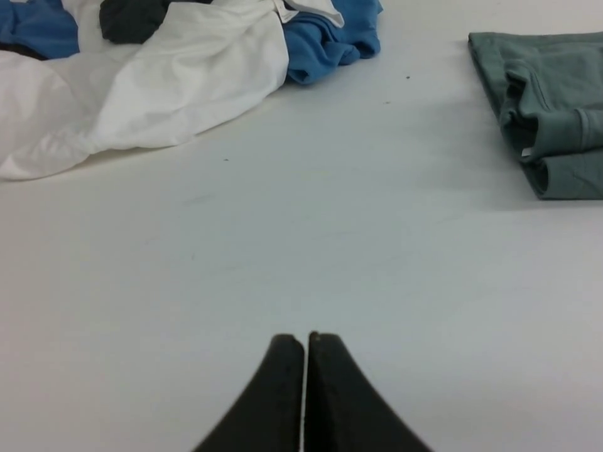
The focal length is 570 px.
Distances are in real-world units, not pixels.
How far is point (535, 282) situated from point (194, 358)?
0.179 m

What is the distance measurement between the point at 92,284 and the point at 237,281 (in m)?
0.082

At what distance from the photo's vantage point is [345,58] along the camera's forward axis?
502 millimetres

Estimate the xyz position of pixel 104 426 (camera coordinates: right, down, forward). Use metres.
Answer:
(-0.087, 0.089, 0.250)

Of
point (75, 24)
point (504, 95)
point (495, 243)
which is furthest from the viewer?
point (75, 24)

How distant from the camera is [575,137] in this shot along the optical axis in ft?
1.096

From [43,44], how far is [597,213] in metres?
0.477

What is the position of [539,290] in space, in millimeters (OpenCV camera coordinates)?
(122, 33, 293)

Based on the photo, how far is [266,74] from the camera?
461 millimetres

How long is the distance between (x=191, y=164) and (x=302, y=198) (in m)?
0.091

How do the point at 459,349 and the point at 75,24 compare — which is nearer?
the point at 459,349

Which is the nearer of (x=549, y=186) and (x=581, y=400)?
(x=581, y=400)

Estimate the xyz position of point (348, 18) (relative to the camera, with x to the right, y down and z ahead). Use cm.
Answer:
(4.4, -19.3, 53.2)

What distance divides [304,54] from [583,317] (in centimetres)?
30.2

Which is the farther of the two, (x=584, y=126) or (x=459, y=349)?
(x=584, y=126)

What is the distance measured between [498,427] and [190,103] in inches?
12.34

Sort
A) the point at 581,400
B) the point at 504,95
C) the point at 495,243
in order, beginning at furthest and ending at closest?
the point at 504,95, the point at 495,243, the point at 581,400

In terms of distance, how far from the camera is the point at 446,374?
0.259 meters

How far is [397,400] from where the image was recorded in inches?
9.86

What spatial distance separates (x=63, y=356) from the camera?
279 millimetres

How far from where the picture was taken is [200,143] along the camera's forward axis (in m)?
0.422

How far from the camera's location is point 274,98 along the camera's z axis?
46.8cm

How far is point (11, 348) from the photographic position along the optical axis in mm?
285
